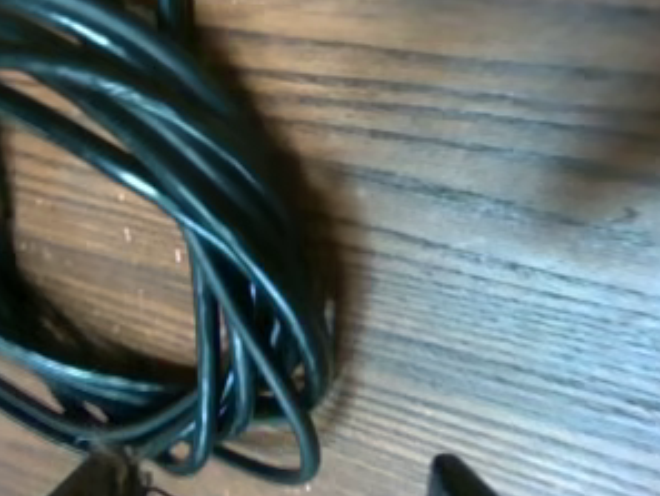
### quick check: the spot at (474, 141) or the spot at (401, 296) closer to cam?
spot at (474, 141)

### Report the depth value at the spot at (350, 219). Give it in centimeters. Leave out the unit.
12.2

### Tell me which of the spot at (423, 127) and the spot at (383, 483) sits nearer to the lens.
spot at (423, 127)

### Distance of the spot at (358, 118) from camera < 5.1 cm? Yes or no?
No.

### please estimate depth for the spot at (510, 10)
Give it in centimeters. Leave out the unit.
9.0

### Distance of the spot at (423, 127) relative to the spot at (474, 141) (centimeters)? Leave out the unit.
0.8

